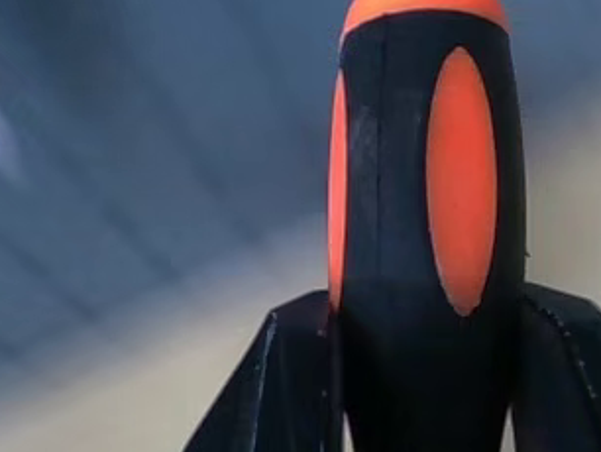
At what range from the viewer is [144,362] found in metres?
0.23

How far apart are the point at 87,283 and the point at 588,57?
0.17 m

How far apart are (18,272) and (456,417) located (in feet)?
0.61

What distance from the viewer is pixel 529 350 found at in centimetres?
8.7

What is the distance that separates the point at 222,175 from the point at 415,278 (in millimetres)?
158

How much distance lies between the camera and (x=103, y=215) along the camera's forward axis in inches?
9.26

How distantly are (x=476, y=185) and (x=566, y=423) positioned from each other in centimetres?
2.8

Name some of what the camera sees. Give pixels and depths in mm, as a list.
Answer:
- screwdriver (425, 303): 86 mm

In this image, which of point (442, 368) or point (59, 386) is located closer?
point (442, 368)

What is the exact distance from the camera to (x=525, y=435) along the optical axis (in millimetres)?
87

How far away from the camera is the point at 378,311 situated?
88 millimetres

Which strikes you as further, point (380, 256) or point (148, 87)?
point (148, 87)

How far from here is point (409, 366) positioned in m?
0.09

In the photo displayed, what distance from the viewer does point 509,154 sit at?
9.0 cm

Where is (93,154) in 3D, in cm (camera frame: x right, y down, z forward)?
(-5.6, -1.9, 21.7)

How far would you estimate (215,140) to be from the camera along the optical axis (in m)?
0.23

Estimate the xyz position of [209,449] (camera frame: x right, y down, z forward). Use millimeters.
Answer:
(-8, 21, 72)

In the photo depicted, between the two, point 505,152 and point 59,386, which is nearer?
point 505,152
